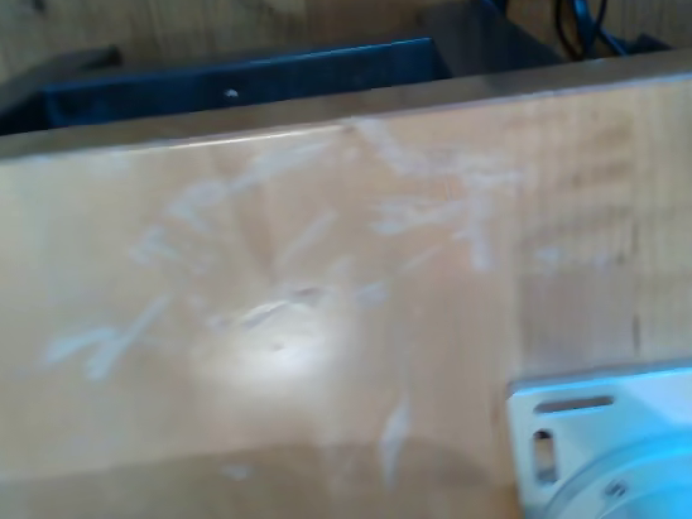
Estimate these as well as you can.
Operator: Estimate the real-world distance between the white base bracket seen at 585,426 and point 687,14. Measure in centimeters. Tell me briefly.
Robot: Estimated: 79.0 centimetres.
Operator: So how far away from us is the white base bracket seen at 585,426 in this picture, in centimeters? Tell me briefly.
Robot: It's roughly 29.7 centimetres from the lens.
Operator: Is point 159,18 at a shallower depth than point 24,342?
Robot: No
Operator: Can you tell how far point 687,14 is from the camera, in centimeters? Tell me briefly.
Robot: Approximately 92.5 centimetres.
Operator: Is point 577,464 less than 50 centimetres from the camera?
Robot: Yes
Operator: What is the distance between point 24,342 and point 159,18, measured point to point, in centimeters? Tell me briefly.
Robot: Best guess: 78.1 centimetres.
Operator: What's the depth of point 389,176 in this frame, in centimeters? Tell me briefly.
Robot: It's 26.5 centimetres away.
